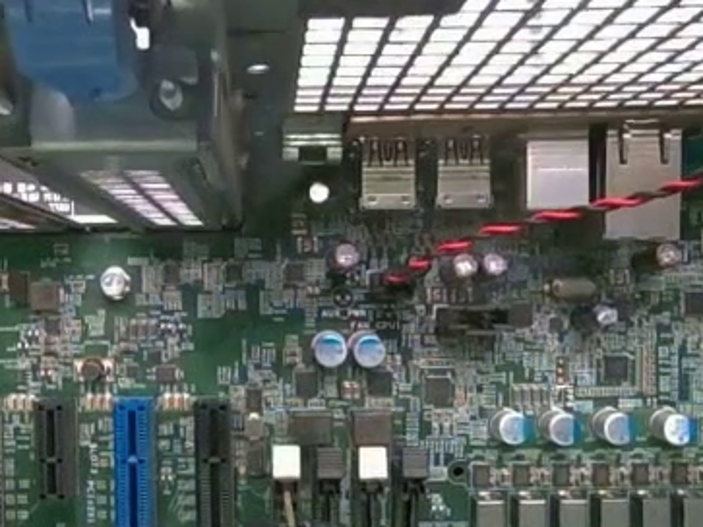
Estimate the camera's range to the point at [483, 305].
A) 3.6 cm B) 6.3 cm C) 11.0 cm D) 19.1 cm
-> D)
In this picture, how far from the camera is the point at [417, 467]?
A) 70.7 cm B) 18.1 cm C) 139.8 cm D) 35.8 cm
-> B)
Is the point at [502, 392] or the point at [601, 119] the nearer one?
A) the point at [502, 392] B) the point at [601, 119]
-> B)
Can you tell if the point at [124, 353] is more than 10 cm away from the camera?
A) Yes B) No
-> A)
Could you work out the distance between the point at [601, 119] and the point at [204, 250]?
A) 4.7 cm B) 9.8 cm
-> B)
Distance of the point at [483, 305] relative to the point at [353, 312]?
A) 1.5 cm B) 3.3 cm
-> B)
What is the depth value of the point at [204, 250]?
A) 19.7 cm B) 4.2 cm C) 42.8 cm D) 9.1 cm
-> A)
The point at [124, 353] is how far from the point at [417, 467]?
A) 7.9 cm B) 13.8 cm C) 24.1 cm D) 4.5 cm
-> A)
